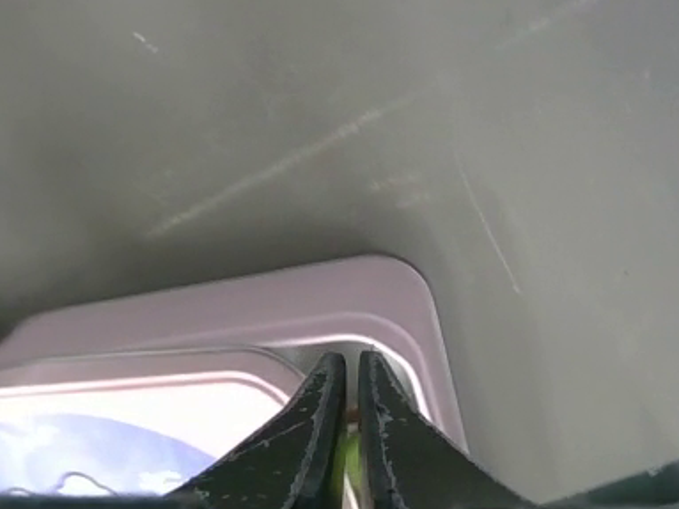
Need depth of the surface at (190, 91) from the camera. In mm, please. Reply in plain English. From where the picture was taken, the surface at (190, 91) is about 244 mm away.
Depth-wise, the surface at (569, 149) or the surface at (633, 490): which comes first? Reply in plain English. Looking at the surface at (569, 149) and the surface at (633, 490), what sits nearer the lens is the surface at (569, 149).
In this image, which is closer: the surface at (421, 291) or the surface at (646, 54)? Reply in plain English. Between the surface at (421, 291) and the surface at (646, 54), the one closer to the camera is the surface at (646, 54).
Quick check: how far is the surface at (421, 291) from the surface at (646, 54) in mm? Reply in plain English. The distance of the surface at (421, 291) from the surface at (646, 54) is about 107 mm.
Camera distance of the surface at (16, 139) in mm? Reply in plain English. From the lens, the surface at (16, 139) is about 262 mm away.
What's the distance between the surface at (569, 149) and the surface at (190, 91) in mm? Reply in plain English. The segment joining the surface at (569, 149) and the surface at (190, 91) has a length of 131 mm.
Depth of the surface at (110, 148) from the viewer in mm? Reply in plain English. From the lens, the surface at (110, 148) is about 257 mm away.
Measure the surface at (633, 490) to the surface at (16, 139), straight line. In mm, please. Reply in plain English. The distance of the surface at (633, 490) from the surface at (16, 139) is about 286 mm.
